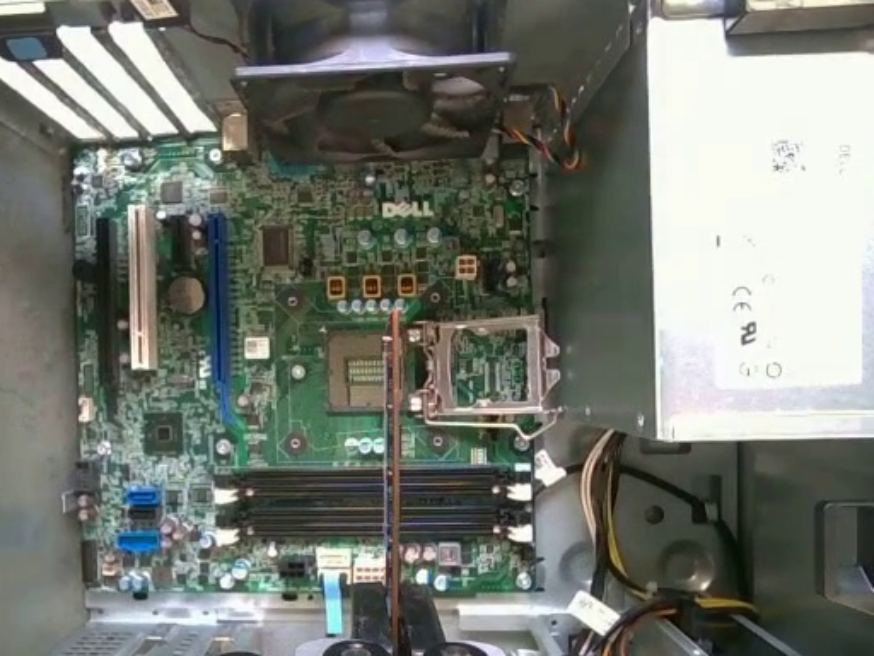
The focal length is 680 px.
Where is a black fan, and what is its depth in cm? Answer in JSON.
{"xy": [379, 82], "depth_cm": 23.1}
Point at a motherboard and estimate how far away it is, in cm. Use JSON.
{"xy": [243, 286], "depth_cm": 35.9}
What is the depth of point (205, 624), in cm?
37.5
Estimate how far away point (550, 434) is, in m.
0.357
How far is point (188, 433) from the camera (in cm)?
36.3
